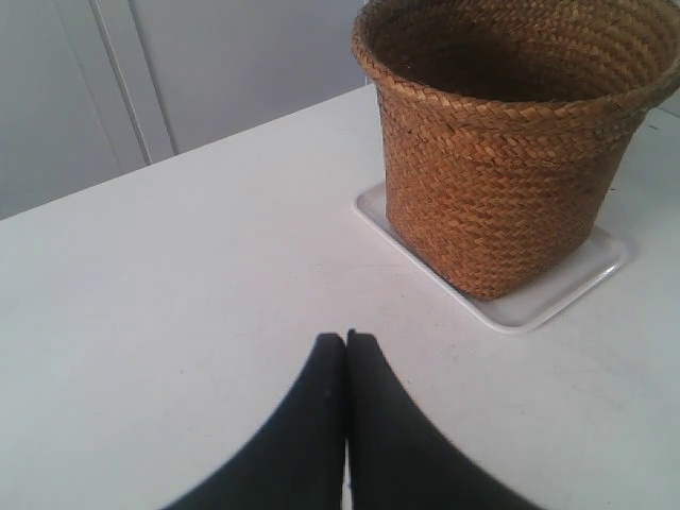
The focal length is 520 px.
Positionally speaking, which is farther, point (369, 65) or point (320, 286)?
point (320, 286)

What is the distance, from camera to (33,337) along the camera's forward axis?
493mm

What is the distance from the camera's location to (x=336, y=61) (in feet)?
4.429

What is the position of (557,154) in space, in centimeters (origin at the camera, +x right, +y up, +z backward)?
(15.3, 5.3, -36.7)

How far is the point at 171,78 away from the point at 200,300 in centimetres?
71.1

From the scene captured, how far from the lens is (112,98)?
103.5 cm

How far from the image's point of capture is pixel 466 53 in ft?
1.806

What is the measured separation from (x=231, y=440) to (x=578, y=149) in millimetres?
332

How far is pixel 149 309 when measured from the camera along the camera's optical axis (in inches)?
20.23

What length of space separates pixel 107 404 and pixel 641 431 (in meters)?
0.418

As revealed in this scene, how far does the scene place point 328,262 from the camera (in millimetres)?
553

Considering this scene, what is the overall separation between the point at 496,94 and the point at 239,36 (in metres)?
0.726

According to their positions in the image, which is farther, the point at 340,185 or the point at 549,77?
the point at 340,185

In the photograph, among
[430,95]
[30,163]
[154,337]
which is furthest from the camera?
[30,163]

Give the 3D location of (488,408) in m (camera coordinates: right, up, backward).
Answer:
(0.118, -0.140, -0.415)

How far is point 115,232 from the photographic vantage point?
60.9cm

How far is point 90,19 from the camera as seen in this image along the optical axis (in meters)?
0.936

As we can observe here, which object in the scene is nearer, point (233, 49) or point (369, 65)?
point (369, 65)

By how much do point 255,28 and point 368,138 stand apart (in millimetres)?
550

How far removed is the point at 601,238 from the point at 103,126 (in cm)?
92.3

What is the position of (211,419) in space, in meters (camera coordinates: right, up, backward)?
(-0.100, -0.150, -0.419)

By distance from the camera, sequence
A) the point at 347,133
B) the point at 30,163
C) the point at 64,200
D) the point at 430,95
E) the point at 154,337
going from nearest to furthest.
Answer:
the point at 430,95, the point at 154,337, the point at 64,200, the point at 347,133, the point at 30,163

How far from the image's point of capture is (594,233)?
573 millimetres
